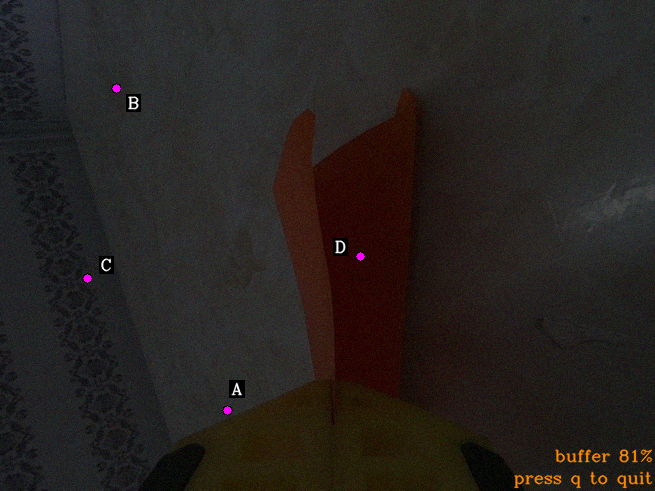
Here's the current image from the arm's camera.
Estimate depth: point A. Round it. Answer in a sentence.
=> From the viewpoint of this photo, point A is 12 inches away.
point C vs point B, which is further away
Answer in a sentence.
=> As for point C and point B, the farther away is point C.
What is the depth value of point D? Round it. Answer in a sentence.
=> In this image, the depth of point D is roughly 4 inches.
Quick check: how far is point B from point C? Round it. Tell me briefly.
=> Straight-line distance, point B to point C: 17 inches.
